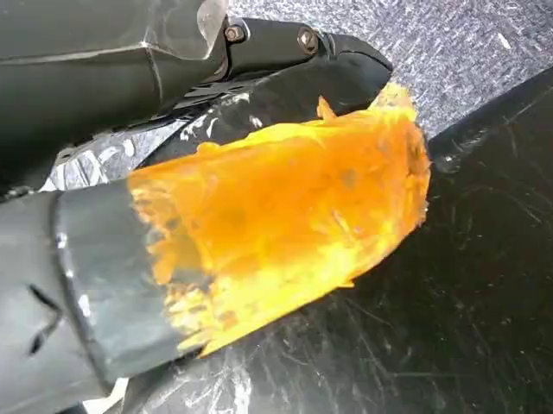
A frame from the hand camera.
**Depth of the spot at [503, 194] from the viewer? In inches, please.**
Roughly 2.7 inches

**how far apart the spot at [503, 194] and the spot at [473, 65]
In inches, please.**
Roughly 23.2 inches

**In this picture, how far from the camera is the spot at [473, 65]? In inches, please.**
Roughly 21.9 inches

